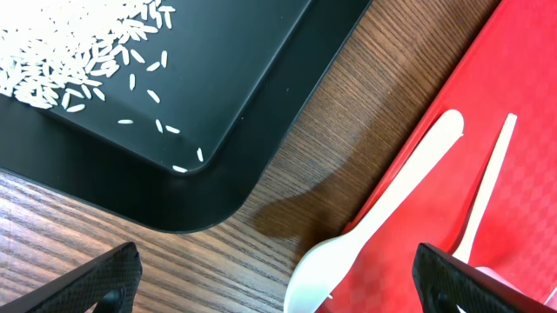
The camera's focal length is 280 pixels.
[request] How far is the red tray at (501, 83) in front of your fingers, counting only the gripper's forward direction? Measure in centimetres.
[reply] 12.0 centimeters
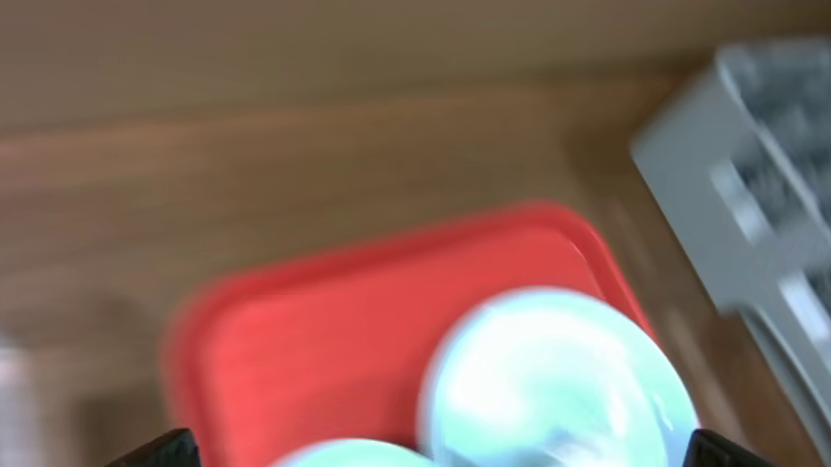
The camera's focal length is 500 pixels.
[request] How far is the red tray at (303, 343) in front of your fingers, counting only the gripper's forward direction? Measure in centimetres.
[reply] 18.4 centimeters
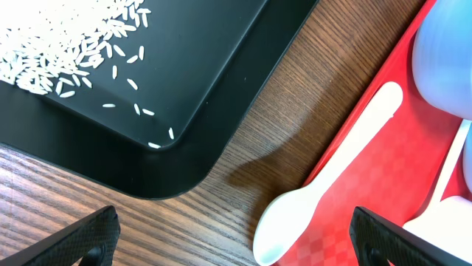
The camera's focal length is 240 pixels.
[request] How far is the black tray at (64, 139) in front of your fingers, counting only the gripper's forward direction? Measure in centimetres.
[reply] 2.0 centimeters
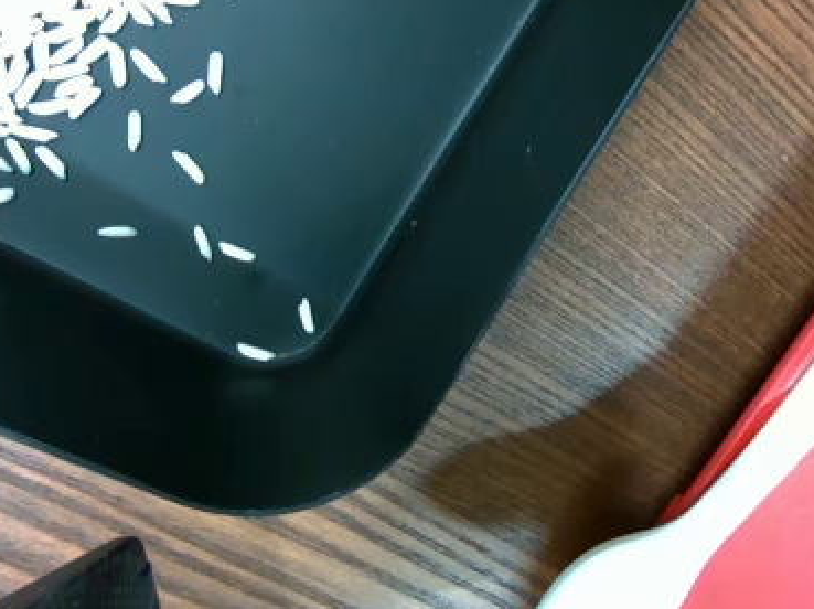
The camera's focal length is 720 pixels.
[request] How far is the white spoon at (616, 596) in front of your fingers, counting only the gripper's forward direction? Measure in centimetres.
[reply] 3.7 centimeters
